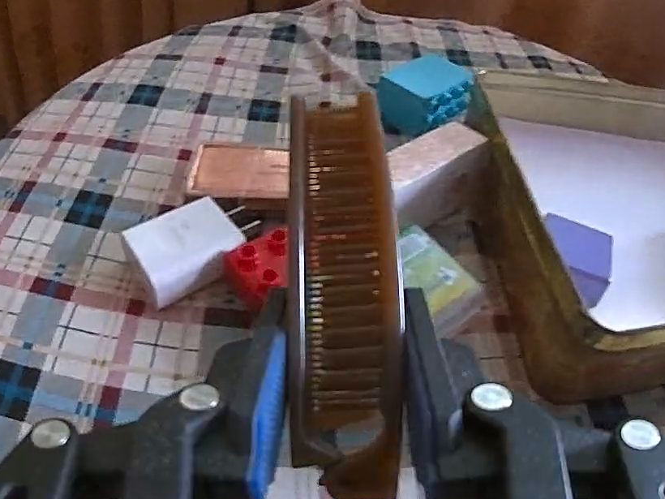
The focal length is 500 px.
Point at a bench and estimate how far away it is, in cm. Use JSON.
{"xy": [50, 273], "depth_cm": 19.5}
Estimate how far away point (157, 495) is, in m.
0.055
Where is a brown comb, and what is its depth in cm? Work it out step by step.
Pixel: (347, 264)
Endpoints: (289, 287), (399, 287)
Span in the image = 399 - 289 = 110 px
True span ≈ 2.4 cm
Distance = focal length * true span / span in the image = 500 * 2.4 / 110 = 10.9 cm
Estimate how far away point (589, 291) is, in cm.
20.5
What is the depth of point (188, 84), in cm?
32.7
